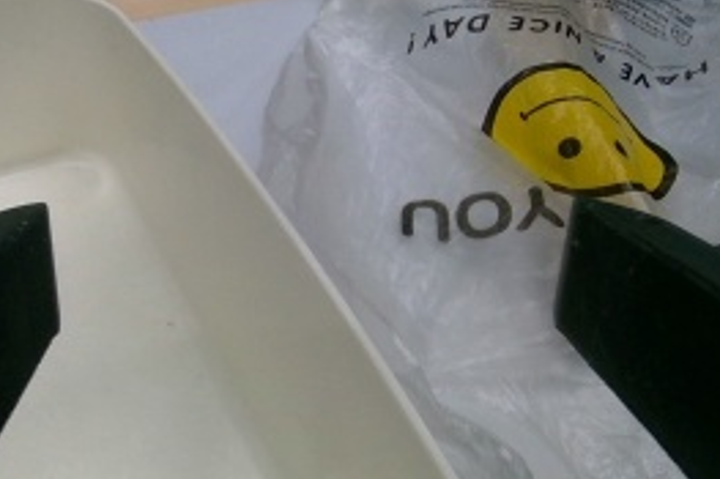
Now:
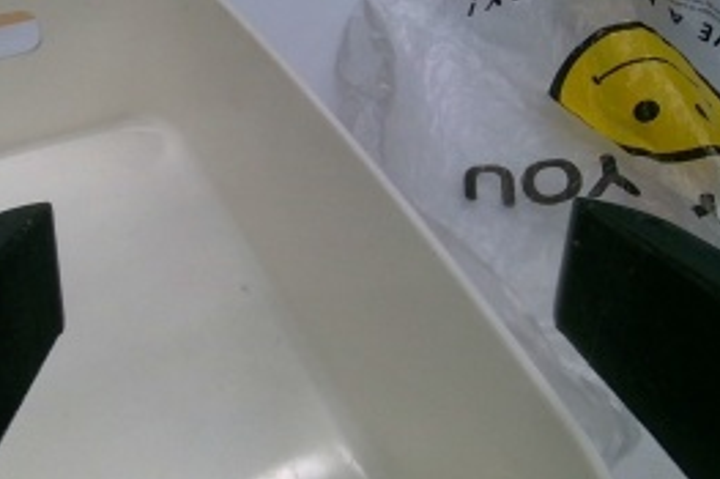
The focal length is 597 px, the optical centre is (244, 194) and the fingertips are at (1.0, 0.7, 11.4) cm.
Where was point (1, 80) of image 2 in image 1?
out of view
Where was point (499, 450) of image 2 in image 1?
out of view
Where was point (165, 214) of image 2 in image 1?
[97, 249]
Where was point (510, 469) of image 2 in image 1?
out of view
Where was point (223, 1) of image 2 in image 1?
[145, 43]
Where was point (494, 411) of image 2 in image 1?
[389, 459]
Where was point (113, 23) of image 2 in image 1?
[44, 61]
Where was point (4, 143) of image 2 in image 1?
out of view
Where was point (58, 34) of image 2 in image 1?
out of view
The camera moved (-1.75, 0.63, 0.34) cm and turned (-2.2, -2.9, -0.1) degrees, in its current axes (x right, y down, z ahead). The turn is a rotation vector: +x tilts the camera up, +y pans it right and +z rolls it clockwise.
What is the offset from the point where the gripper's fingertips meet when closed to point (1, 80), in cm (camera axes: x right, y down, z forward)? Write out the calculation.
In image 1: out of view, so can't triangulate
Estimated depth ≈ 27.0 cm
Right of the camera = (x − centre x) × depth ÷ focal length = (1 − 244) × 27.0 ÷ 597 = -11.0 cm
Down from the camera = (y − centre y) × depth ÷ focal length = (80 − 194) × 27.0 ÷ 597 = -5.2 cm
Offset = (right, down, depth) − fingertips = (-11.0, -5.2, 27.0) − (1.0, 0.7, 11.4) = (-12.0, -5.9, 15.6) cm
Between the fingers? no
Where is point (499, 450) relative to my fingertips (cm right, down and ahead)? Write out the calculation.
In image 1: out of view, so can't triangulate
Estimated depth ≈ 14.5 cm
Right of the camera = (x − centre x) × depth ÷ focal length = (499 − 244) × 14.5 ÷ 597 = 6.2 cm
Down from the camera = (y − centre y) × depth ÷ focal length = (450 − 194) × 14.5 ÷ 597 = 6.2 cm
Offset = (right, down, depth) − fingertips = (6.2, 6.2, 14.5) − (1.0, 0.7, 11.4) = (5.2, 5.5, 3.1) cm
Between the fingers? no
